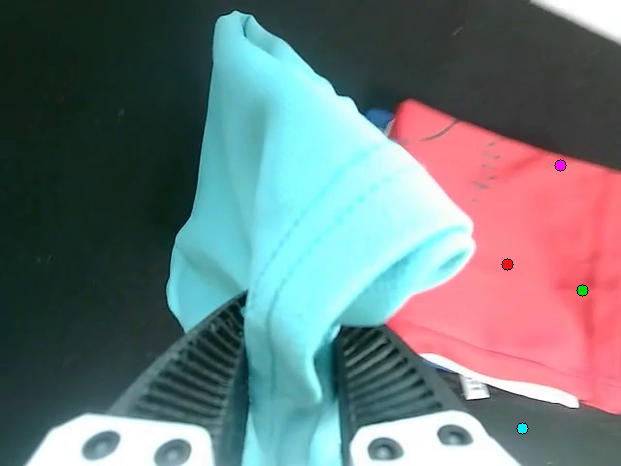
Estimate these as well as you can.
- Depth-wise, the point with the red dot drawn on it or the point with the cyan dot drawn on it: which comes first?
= point with the red dot drawn on it
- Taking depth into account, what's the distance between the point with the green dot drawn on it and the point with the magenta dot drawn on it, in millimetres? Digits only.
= 81
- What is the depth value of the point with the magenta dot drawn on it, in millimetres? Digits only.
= 286
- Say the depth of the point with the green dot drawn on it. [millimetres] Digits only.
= 283
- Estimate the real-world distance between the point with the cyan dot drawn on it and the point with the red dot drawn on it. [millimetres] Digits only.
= 134
